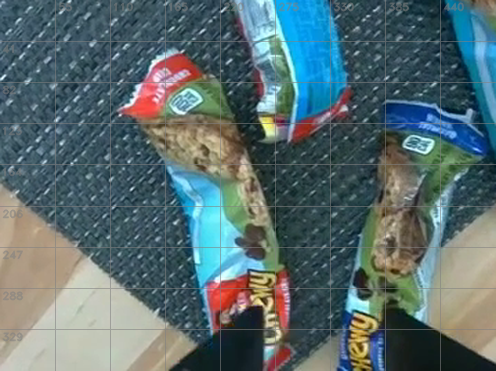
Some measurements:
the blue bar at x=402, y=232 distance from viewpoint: 169 mm
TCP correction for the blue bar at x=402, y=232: right 35 mm / up 3 mm
